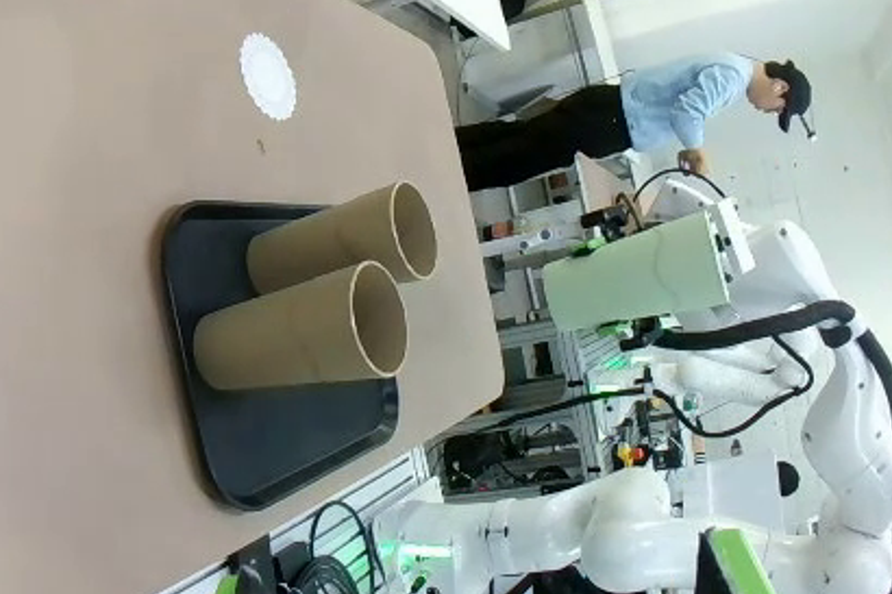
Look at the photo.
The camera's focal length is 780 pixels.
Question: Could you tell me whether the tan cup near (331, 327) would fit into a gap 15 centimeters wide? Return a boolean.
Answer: true

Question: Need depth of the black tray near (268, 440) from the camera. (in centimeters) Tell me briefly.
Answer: Roughly 68 centimeters from the viewpoint.

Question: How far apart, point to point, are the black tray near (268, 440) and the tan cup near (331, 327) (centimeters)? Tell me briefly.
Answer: Roughly 18 centimeters.

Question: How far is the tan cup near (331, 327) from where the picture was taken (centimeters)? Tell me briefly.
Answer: Estimated at 55 centimeters.

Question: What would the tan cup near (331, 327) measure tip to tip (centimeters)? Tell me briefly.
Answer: 17 centimeters or so.

